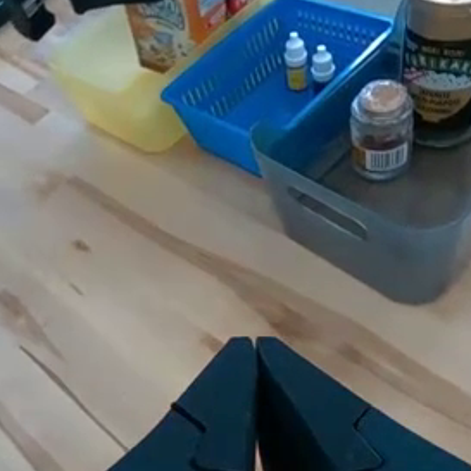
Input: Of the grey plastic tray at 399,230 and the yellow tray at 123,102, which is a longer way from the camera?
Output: The yellow tray
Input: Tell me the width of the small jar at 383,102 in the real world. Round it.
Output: 4 cm
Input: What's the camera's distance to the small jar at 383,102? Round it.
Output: 36 cm
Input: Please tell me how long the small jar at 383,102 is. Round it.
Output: 7 cm
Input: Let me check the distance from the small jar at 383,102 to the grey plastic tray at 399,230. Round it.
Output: 12 cm
